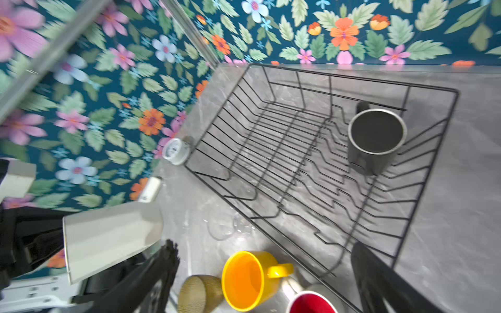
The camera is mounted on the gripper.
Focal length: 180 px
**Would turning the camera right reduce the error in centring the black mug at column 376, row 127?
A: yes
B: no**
A

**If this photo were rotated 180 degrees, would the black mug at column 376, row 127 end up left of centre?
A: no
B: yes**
B

